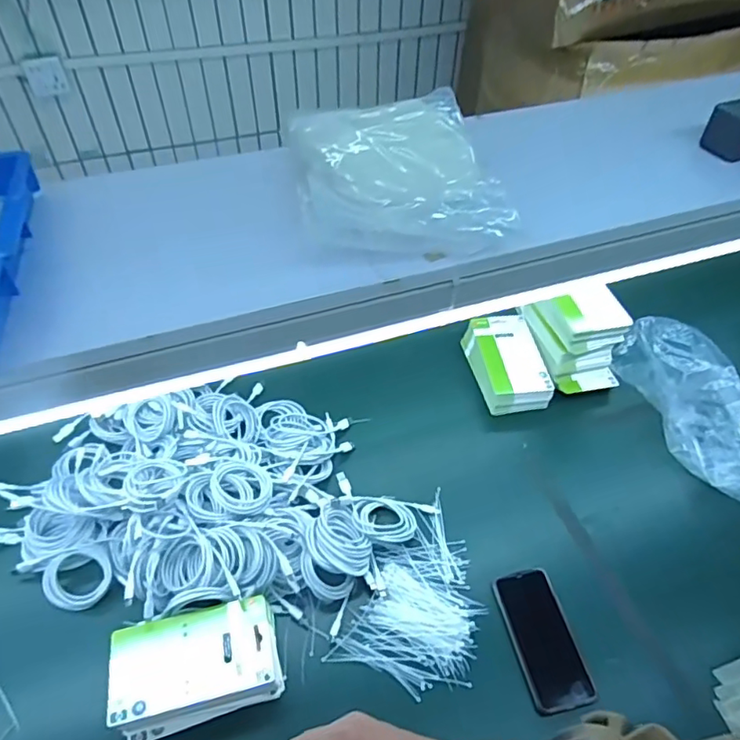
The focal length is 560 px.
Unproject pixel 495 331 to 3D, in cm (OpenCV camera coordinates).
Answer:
(22.4, -6.9, 100.0)

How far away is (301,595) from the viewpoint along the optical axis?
2.413 feet

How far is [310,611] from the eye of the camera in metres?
0.73

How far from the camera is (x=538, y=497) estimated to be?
2.741ft

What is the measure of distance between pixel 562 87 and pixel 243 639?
1.06 meters

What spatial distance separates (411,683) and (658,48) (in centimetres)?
107.7

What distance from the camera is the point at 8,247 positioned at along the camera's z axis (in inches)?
18.08

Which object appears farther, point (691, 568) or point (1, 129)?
point (1, 129)

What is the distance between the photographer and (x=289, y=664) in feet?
2.27

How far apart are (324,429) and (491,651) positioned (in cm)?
39.3

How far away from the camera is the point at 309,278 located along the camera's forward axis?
0.54 m

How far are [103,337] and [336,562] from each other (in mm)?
414

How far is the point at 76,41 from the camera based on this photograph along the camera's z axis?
1.30 metres

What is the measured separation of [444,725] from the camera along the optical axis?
0.65m

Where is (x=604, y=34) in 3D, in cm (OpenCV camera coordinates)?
(41.7, -59.5, 99.5)

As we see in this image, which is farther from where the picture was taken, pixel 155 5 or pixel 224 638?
pixel 155 5

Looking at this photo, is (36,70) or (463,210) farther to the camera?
(36,70)

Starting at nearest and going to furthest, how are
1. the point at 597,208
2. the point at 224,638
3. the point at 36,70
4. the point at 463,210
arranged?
the point at 463,210 → the point at 224,638 → the point at 597,208 → the point at 36,70

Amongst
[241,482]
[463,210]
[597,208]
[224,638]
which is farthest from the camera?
[597,208]

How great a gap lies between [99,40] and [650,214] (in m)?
1.28

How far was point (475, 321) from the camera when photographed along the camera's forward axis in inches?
40.38

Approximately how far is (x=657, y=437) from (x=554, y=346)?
0.21 m

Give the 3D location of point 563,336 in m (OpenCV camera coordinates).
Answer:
(0.310, -0.053, 0.900)
